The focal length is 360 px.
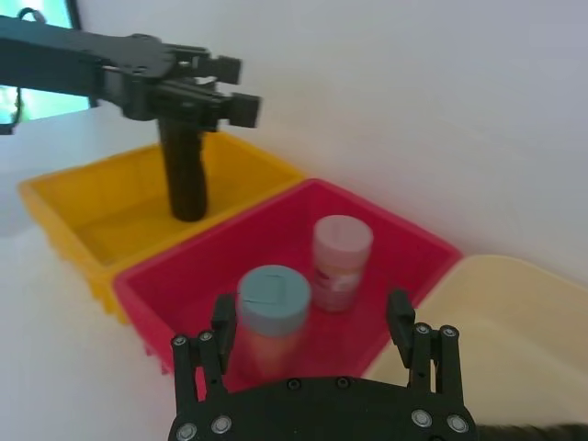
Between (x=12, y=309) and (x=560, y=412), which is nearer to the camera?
(x=560, y=412)

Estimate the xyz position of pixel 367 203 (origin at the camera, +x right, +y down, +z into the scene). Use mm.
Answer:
(76, -17, 379)

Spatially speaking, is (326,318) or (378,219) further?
(378,219)

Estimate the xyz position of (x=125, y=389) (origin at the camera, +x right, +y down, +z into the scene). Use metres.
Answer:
(-0.126, 0.127, 0.269)

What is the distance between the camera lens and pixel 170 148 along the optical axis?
0.376 m

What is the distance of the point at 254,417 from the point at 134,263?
0.688 ft

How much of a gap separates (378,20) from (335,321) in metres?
0.288

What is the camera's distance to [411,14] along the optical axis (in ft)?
1.061

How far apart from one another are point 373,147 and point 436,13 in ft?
0.454

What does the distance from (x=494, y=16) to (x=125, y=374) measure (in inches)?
15.88

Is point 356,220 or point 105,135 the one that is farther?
point 105,135

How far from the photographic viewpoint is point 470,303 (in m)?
0.338

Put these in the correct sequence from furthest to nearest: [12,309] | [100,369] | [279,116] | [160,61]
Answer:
1. [279,116]
2. [12,309]
3. [100,369]
4. [160,61]

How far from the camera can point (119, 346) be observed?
29.7 centimetres

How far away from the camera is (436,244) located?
331 millimetres

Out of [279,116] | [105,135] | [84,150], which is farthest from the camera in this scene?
[105,135]

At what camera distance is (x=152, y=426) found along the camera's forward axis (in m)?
0.250

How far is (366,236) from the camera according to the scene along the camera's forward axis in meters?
0.309

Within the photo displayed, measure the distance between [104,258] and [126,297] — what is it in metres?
0.143

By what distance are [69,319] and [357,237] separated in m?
0.261

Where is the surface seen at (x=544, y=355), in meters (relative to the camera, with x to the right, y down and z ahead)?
(0.222, 0.120, 0.319)

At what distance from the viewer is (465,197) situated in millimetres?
356

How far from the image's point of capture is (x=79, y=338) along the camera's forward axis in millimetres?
299
